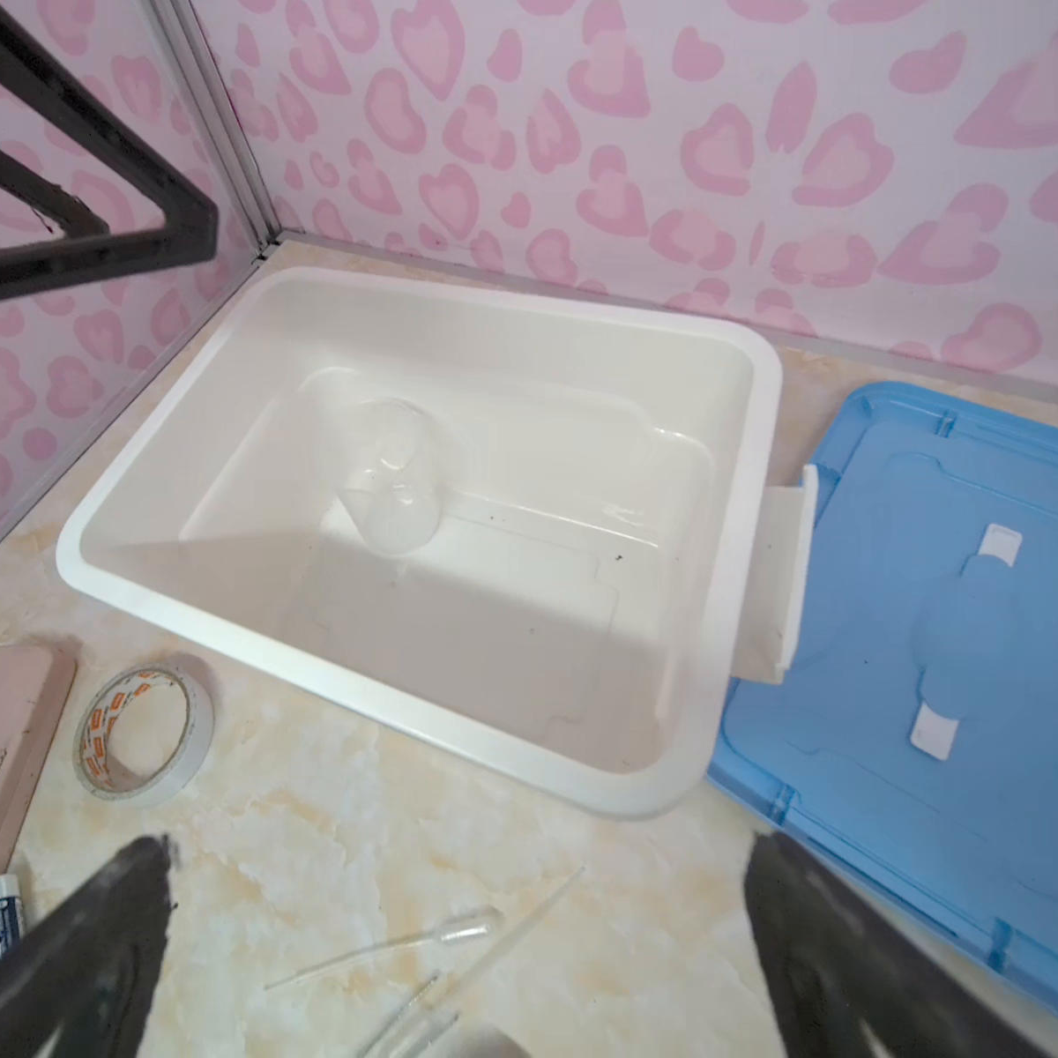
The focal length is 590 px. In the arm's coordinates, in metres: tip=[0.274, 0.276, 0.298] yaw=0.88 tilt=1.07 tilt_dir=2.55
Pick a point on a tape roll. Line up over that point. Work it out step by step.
Tape roll: at (110, 780)
Going straight down, the gripper lands at: (546, 933)
Error right in the picture ~ -0.297 m
Error up in the picture ~ 0.089 m
Picture right, in the arm's axes = (cos(yaw), sin(yaw)) = (cos(0.88), sin(0.88)) = (0.637, 0.771)
Picture up, in the arm's axes = (-sin(yaw), cos(yaw)) = (-0.771, 0.637)
Move = error right * picture right + error up * picture up = -0.297 * (0.637, 0.771) + 0.089 * (-0.771, 0.637) = (-0.258, -0.172) m
Target = tip + move = (0.274, 0.276) + (-0.258, -0.172) = (0.016, 0.104) m
Length of the move = sqrt((-0.258)**2 + (-0.172)**2) = 0.310 m
Lined up before moving (within 0.02 m)? 0.310 >= 0.02, so no
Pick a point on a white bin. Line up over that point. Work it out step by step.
White bin: at (540, 641)
Going straight down, the gripper lands at: (546, 933)
Error right in the picture ~ 0.011 m
Error up in the picture ~ 0.161 m
Picture right, in the arm's axes = (cos(yaw), sin(yaw)) = (cos(0.88), sin(0.88)) = (0.637, 0.771)
Picture up, in the arm's axes = (-sin(yaw), cos(yaw)) = (-0.771, 0.637)
Move = error right * picture right + error up * picture up = 0.011 * (0.637, 0.771) + 0.161 * (-0.771, 0.637) = (-0.117, 0.111) m
Target = tip + move = (0.274, 0.276) + (-0.117, 0.111) = (0.157, 0.387) m
Length of the move = sqrt((-0.117)**2 + 0.111**2) = 0.161 m
Lined up before moving (within 0.02 m)? 0.161 >= 0.02, so no
